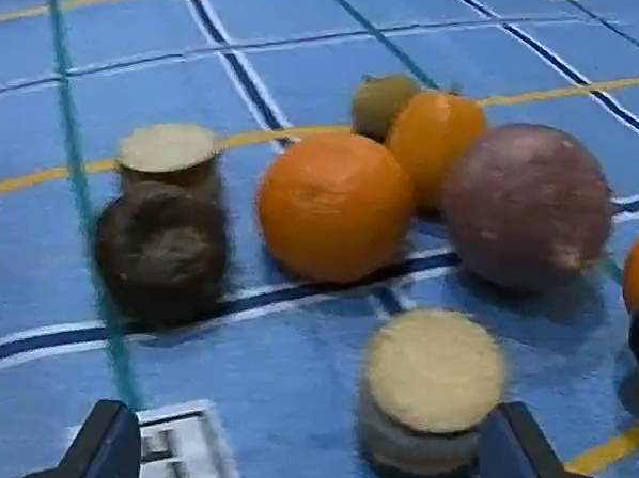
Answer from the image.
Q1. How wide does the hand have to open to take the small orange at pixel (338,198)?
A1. I'd say 4.3 cm.

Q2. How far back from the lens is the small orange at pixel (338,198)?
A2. Approximately 17.8 cm.

